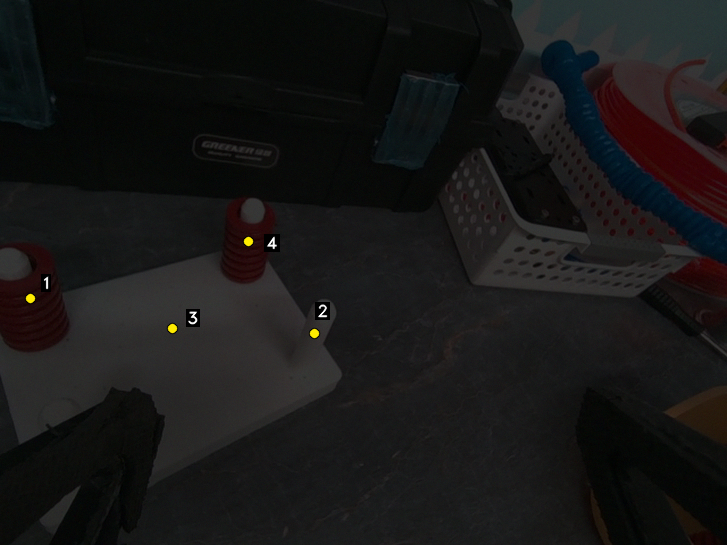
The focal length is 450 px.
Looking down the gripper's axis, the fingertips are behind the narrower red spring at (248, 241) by 18 centimetres.
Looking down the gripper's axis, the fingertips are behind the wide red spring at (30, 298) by 10 centimetres.
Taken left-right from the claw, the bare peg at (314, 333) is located 3 centimetres to the left.
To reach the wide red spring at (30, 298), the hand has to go left.
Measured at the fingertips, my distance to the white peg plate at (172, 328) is 20 centimetres.
